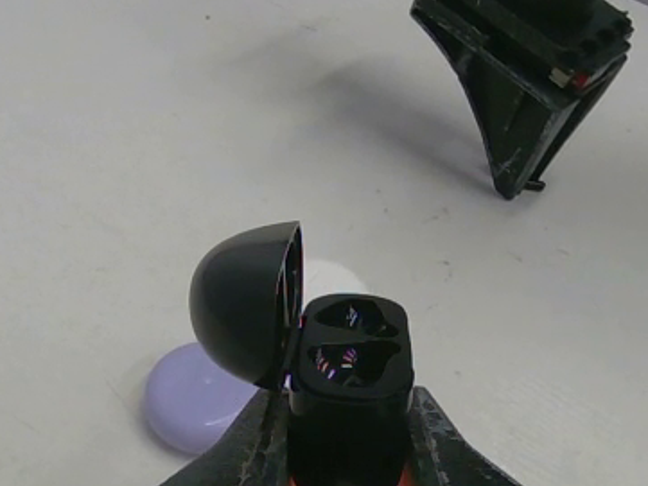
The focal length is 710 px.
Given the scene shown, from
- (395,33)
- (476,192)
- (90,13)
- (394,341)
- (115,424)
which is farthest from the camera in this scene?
(395,33)

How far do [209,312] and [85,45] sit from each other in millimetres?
415

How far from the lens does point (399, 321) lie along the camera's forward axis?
0.123m

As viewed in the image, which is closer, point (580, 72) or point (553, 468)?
point (553, 468)

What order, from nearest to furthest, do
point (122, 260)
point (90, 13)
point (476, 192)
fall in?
point (122, 260) < point (476, 192) < point (90, 13)

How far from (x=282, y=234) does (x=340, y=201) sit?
278 millimetres

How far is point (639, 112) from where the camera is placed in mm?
514

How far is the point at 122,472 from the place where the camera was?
0.868ft

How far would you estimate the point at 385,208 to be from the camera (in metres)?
0.397

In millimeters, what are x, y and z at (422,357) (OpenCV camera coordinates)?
(46, 54, 324)

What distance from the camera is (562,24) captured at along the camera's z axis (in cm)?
35.3

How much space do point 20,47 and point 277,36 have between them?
169mm

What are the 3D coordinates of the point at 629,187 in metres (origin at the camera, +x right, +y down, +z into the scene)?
(0.194, -0.035, 0.444)

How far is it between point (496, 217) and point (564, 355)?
0.099m

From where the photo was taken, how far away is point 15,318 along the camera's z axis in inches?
12.29

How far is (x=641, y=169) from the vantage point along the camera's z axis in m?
0.461

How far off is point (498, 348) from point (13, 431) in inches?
8.49

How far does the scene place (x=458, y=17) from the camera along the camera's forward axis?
36.7 cm

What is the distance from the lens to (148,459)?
0.270m

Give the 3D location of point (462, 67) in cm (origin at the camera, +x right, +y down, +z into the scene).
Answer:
(7.4, -9.3, 38.6)

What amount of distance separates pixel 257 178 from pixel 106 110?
0.342ft

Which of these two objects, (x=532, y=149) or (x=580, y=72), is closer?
(x=580, y=72)
